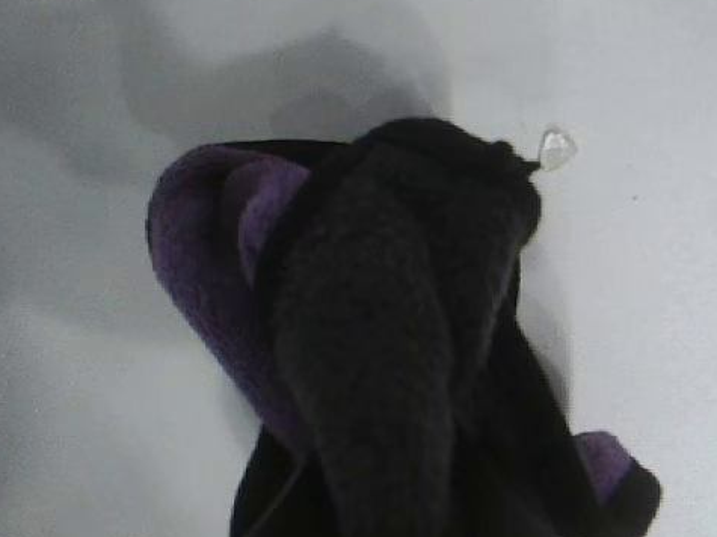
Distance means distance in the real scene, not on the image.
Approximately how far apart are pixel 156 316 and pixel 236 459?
0.146ft

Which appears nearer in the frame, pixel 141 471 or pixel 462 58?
pixel 462 58

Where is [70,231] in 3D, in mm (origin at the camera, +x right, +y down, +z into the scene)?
(-74, -9, 201)

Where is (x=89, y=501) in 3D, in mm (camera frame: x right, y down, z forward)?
(-75, 65, 218)

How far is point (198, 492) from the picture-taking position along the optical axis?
21.4 cm

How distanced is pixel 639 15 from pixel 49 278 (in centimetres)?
15.9

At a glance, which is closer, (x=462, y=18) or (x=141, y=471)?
(x=462, y=18)

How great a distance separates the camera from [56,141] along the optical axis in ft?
0.645

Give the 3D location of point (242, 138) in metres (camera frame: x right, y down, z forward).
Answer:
(-0.028, -0.032, 0.190)

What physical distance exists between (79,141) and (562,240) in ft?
0.400

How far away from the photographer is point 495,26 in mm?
180

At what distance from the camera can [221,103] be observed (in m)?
0.189

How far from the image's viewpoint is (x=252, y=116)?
18.8 cm

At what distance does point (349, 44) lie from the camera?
0.601 feet

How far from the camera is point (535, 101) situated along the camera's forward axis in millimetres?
182

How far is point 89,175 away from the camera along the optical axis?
0.197 metres

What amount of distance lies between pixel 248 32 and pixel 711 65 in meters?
0.108

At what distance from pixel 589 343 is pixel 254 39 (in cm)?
11.1

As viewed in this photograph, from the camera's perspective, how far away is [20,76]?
19.4 centimetres

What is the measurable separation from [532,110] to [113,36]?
4.00 inches
